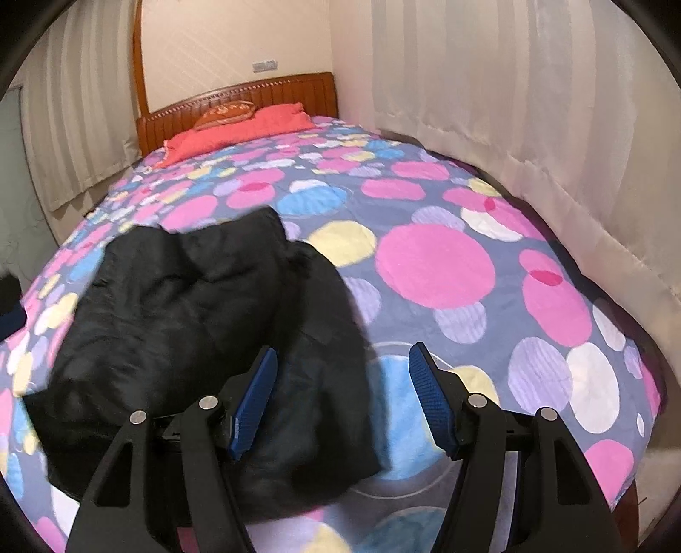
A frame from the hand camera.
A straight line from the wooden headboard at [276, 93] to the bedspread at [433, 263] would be 68.1 inches long.
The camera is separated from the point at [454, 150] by 22.4 inches.
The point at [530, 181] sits 13.7 inches from the camera.
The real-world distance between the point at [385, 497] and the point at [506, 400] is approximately 5.3 inches.
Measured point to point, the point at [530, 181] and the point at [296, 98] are 65.1 inches apart.
